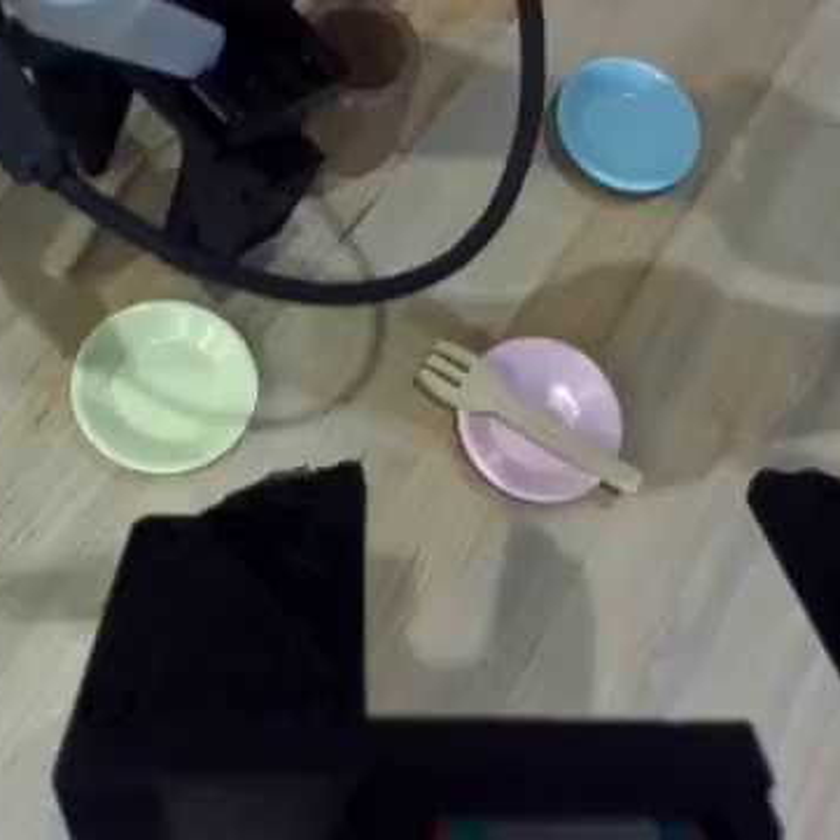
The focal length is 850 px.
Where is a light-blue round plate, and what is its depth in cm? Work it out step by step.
Position in the image: (628, 122)
Edges: (575, 72), (681, 178)
Size in the image = sqrt((681 - 575)**2 + (178 - 72)**2) = 150 px
Actual size ~ 7.9 cm
Distance from the camera = focal length * actual size / size in the image = 850 * 7.9 / 150 = 44.8 cm
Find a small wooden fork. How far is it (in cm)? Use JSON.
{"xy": [528, 421], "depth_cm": 38.7}
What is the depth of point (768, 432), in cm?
42.5
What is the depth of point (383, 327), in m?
0.41
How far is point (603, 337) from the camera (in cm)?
42.3
